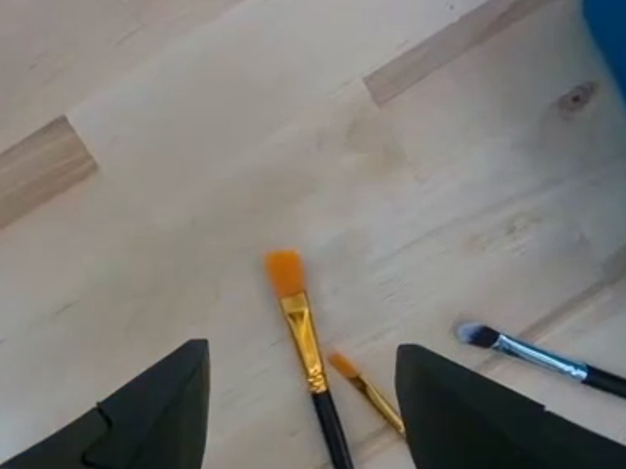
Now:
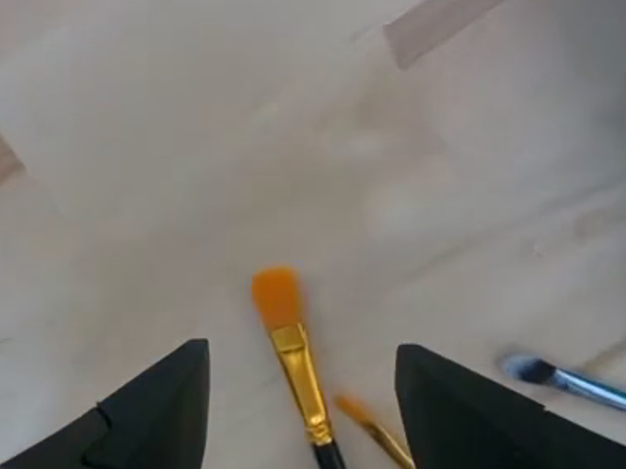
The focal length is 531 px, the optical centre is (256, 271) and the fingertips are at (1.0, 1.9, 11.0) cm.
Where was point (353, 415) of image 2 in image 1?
[344, 371]
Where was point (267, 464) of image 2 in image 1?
[273, 410]
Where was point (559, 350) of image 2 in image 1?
[501, 319]
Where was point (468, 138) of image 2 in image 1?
[425, 158]
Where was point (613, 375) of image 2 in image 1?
[544, 340]
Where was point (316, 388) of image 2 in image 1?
[314, 345]
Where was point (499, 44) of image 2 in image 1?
[446, 93]
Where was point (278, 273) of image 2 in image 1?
[285, 254]
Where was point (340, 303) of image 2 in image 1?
[333, 278]
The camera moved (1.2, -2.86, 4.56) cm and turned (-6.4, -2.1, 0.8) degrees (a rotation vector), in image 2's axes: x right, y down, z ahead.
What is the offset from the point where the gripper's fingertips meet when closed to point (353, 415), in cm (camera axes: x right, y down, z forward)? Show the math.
In image 1: (344, 371)
Lens distortion: small
Without the rotation = (344, 371) rotated by (6.4, 2.1, -0.8) degrees = (364, 310)
Disparity in y = 310 - 415 = -105 px
Pixels from centre = 310 - 271 = 39 px
Depth = (focal length · move down - pixels from centre · move ahead) / disparity = (531 · (-2.86) - 39 · 4.56) / (-105) = (-1518.66 - 177.84) / (-105) = -1696.5 / (-105) = 16.2 cm
Right of the camera = (x - centre x) · depth / focal length = (353 - 256) · 16.2 / 531 = 3.0 cm
Down from the camera = (y - centre y) · depth / focal length = (415 - 271) · 16.2 / 531 = 4.4 cm
From the fingertips = (right, down, depth) - fingertips = (3.0, 4.4, 16.2) - (1.0, 1.9, 11.0) = (2.0, 2.5, 5.2) cm
Would the fingertips close on that exact spot? no
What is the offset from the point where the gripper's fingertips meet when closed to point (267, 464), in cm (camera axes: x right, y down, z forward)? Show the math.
In image 1: (273, 410)
Lens distortion: small
Without the rotation = (273, 410) rotated by (6.4, 2.1, -0.8) degrees = (293, 348)
Disparity in y = 348 - 464 = -116 px
Pixels from centre = 348 - 271 = 77 px
Depth = (focal length · move down - pixels from centre · move ahead) / disparity = (531 · (-2.86) - 77 · 4.56) / (-116) = (-1518.66 - 351.12) / (-116) = -1869.78 / (-116) = 16.1 cm
Right of the camera = (x - centre x) · depth / focal length = (267 - 256) · 16.1 / 531 = 0.3 cm
Down from the camera = (y - centre y) · depth / focal length = (464 - 271) · 16.1 / 531 = 5.9 cm
From the fingertips = (right, down, depth) - fingertips = (0.3, 5.9, 16.1) - (1.0, 1.9, 11.0) = (-0.7, 4.0, 5.1) cm
Would the fingertips close on that exact spot? no
